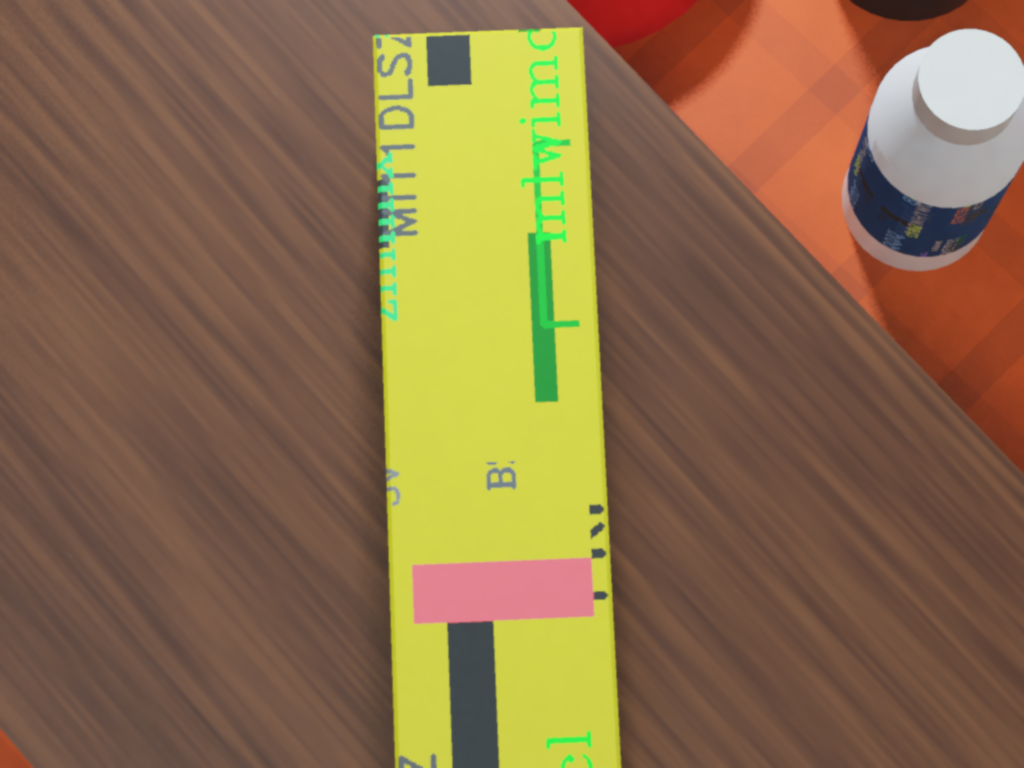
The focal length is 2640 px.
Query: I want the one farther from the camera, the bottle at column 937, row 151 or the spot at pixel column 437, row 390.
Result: The bottle at column 937, row 151
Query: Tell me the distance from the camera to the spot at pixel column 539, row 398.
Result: 530 millimeters
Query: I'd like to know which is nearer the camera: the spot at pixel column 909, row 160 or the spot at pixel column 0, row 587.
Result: The spot at pixel column 0, row 587
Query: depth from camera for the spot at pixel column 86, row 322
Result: 574 millimeters
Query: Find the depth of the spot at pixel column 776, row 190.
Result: 844 millimeters
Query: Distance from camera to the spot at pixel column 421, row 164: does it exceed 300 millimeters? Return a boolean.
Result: True
